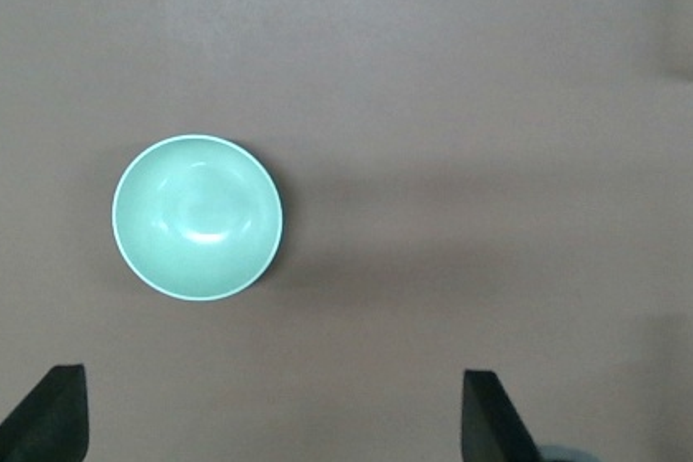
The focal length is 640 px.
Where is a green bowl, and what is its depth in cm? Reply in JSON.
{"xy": [195, 202], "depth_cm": 55.0}
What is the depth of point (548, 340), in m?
0.568
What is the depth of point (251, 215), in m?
0.547
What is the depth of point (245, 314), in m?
0.573
